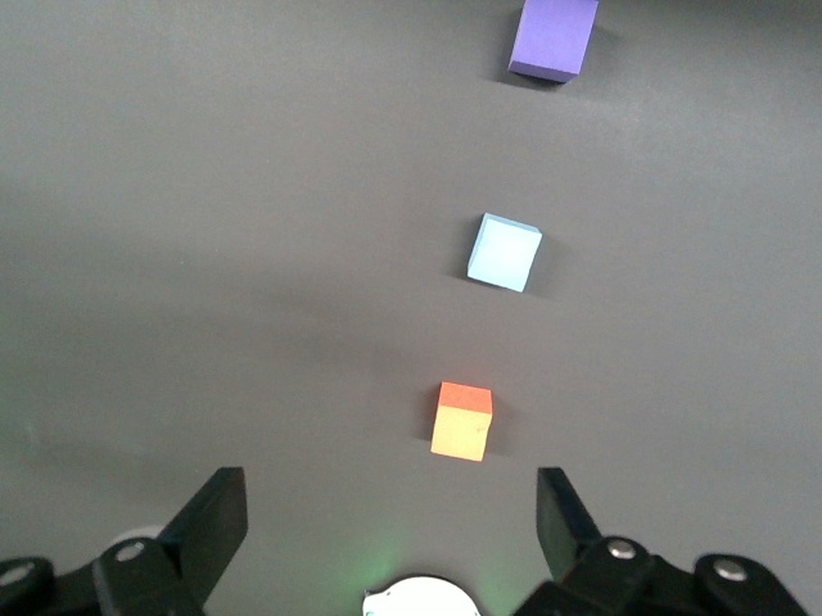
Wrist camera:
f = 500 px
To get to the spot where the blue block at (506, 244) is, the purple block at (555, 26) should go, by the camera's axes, 3.3 centimeters left, 19.0 centimeters down and 6.2 centimeters forward.
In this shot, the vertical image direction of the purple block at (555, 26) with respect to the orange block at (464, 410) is up.
